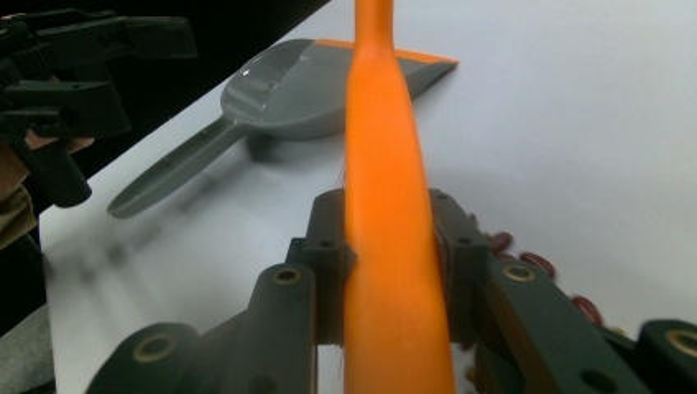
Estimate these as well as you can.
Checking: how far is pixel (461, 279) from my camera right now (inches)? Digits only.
3.0
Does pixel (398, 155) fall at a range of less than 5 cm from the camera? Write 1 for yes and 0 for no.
0
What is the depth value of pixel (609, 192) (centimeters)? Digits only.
16.0
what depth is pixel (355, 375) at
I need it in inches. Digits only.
2.6
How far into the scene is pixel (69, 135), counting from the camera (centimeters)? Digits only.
15.3
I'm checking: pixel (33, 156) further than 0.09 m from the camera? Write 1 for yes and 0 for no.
1
